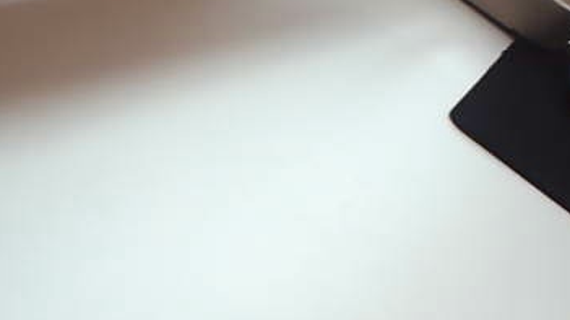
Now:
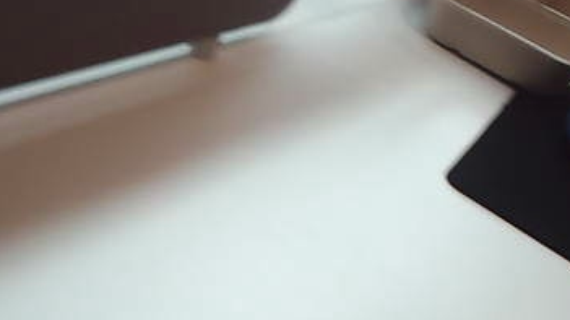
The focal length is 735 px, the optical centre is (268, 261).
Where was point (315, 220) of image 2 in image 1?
[313, 144]
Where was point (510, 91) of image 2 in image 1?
[509, 39]
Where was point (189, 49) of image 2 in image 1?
out of view
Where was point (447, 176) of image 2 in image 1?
[449, 114]
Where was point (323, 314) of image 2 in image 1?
[324, 248]
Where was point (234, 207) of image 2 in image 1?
[222, 118]
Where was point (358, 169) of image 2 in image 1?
[357, 96]
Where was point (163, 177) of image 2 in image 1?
[140, 75]
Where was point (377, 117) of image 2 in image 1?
[376, 45]
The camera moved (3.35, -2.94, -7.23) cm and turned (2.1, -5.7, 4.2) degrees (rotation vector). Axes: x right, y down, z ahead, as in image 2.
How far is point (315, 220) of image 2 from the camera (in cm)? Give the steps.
Same point in image 1: (313, 144)
Lens distortion: small
Corrected for the turn = (313, 144) rotated by (-2.1, 5.7, -4.2) degrees = (379, 165)
Shift in x = 379 − 315 = 64 px
Pixels from centre = 379 − 268 = 111 px
Depth = (focal length × move right − pixels from centre × move ahead) / shift = (735 × 3.35 − 111 × (-7.23)) / 64 = (2462.25 − (-802.53)) / 64 = 3264.78 / 64 = 51.0 cm
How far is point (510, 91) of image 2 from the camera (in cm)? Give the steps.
Same point in image 1: (509, 39)
Lens distortion: small
Corrected for the turn = (509, 39) rotated by (-2.1, 5.7, -4.2) degrees = (573, 40)
Shift in x = 573 − 510 = 63 px
Pixels from centre = 573 − 268 = 305 px
Depth = (focal length × move right − pixels from centre × move ahead) / shift = (735 × 3.35 − 305 × (-7.23)) / 63 = (2462.25 − (-2205.15)) / 63 = 4667.4 / 63 = 74.1 cm
